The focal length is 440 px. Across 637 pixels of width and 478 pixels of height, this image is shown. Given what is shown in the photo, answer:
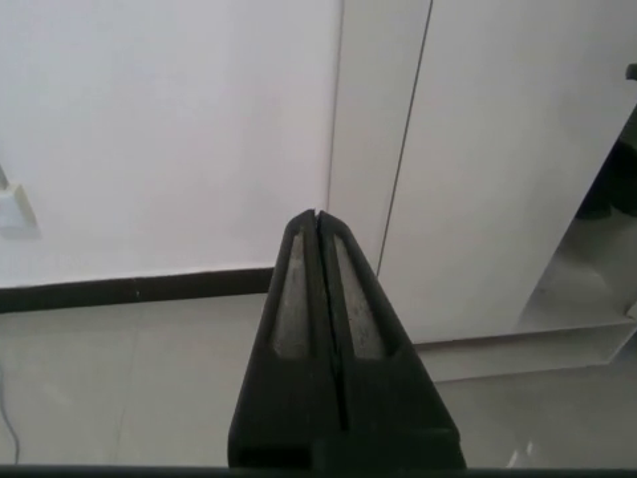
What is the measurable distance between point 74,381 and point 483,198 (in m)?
0.659

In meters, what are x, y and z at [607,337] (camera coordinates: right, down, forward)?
(0.489, 0.169, 0.771)

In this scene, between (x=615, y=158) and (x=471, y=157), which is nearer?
(x=471, y=157)

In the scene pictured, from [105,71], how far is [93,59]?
0.062 feet

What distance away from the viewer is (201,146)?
2.041 feet

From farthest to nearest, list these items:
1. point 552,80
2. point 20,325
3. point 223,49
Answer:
point 20,325
point 223,49
point 552,80

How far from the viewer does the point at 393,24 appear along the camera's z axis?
34.7 centimetres

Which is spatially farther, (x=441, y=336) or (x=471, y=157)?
(x=441, y=336)

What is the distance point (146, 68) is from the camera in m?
0.547

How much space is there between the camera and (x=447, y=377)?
0.742 metres

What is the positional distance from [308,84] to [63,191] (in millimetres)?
397

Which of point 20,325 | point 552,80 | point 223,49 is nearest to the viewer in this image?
point 552,80

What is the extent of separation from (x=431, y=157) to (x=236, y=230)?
0.392m

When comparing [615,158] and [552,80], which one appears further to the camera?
[615,158]

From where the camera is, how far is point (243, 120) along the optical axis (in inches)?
24.13

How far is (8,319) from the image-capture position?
71.6 centimetres

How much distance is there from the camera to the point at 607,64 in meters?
0.405

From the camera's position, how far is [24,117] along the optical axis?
546 mm

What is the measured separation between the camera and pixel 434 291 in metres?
0.561

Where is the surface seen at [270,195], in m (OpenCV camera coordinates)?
(-0.080, -0.070, 0.695)

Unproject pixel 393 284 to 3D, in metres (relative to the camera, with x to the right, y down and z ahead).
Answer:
(0.090, 0.055, 0.537)

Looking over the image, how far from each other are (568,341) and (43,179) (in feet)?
3.012

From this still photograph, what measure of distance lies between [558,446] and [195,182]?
2.253ft
